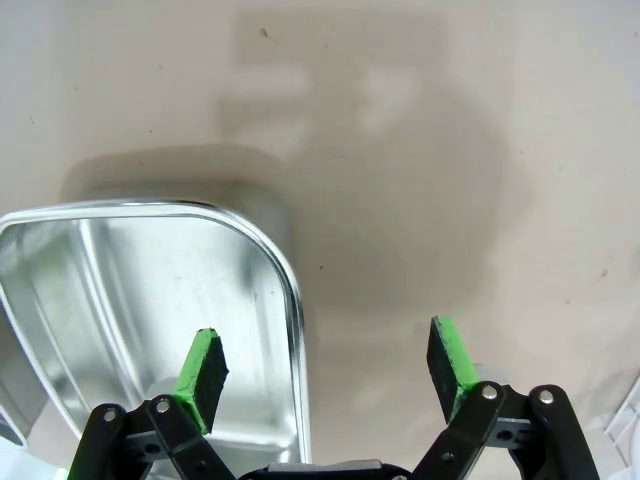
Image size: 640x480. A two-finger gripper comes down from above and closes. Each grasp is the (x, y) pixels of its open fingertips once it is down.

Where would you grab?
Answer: [[231, 241], [281, 186]]

